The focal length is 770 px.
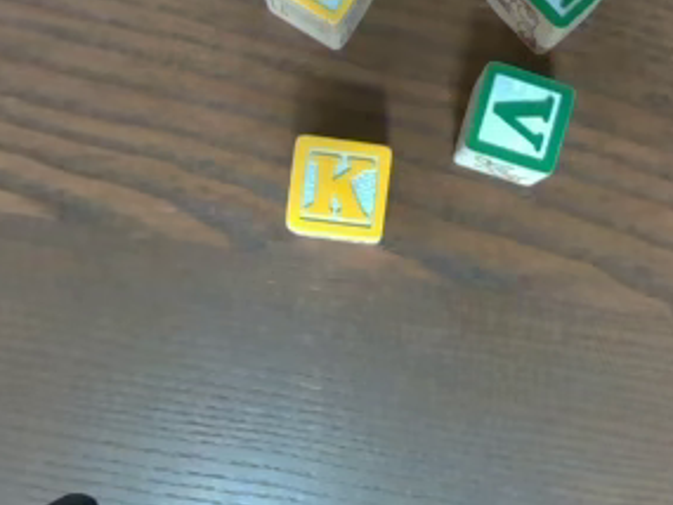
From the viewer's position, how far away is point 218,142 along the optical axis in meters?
0.28

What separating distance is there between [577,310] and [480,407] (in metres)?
0.05

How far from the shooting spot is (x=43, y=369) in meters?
0.28

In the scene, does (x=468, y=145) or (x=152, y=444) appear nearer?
(x=468, y=145)

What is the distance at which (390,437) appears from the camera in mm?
269

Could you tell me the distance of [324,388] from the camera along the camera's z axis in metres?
0.27

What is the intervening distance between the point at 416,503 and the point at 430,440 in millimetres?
23

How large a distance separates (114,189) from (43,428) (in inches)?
3.32

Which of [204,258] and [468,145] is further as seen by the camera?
[204,258]

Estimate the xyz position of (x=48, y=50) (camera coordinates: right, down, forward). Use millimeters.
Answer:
(-97, -68, 278)

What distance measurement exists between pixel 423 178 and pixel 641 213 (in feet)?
0.27

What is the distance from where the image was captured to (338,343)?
0.890 ft

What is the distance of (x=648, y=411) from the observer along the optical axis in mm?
266

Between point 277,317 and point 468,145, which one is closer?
point 468,145

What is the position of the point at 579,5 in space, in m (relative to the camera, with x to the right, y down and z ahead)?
(0.079, -0.080, 0.242)

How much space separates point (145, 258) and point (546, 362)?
0.14m

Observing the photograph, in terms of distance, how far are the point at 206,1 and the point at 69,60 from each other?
0.05m

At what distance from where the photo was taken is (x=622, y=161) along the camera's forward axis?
270 millimetres

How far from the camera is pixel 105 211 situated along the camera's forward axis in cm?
27.6

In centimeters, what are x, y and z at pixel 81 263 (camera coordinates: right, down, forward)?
(-8.5, 0.4, 27.5)

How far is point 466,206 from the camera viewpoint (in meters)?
0.27
